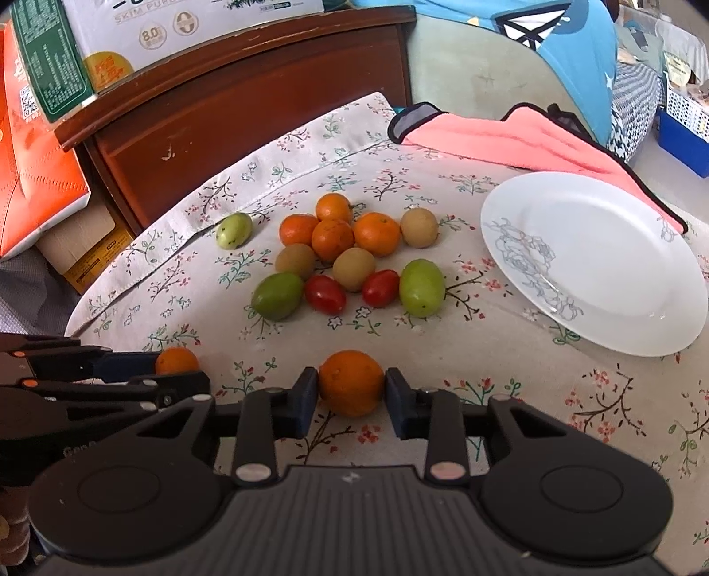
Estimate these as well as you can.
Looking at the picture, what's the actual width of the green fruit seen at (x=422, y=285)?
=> approximately 0.026 m
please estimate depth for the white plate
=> approximately 0.199 m
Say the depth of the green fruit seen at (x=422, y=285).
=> approximately 0.183 m
